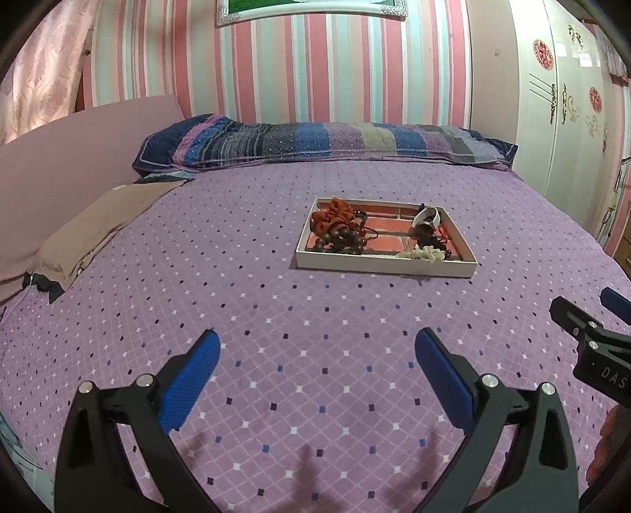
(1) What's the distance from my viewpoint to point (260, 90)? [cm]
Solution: 140.0 cm.
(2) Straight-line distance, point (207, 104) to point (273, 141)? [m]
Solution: 0.930 m.
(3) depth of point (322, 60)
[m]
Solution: 1.264 m.
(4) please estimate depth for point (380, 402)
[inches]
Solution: 8.9 in.
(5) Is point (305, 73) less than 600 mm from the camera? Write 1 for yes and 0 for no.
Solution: 0
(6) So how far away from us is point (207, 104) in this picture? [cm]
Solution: 143.5 cm.
